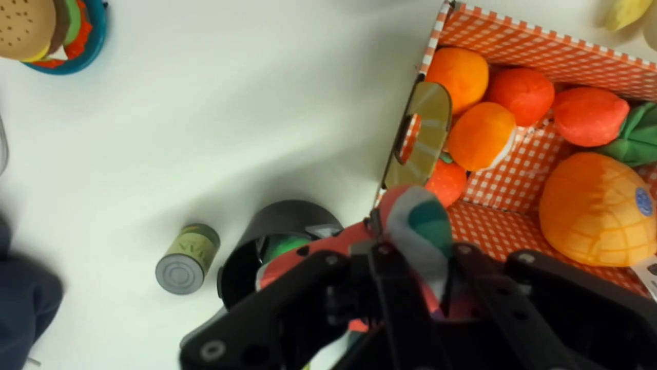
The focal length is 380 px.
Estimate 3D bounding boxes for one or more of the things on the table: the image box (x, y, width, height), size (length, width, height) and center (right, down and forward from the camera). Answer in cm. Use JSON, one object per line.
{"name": "green toy can", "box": [156, 224, 64, 71], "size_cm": [4.8, 4.1, 6.3], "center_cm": [-13.6, 6.8, 37.5]}

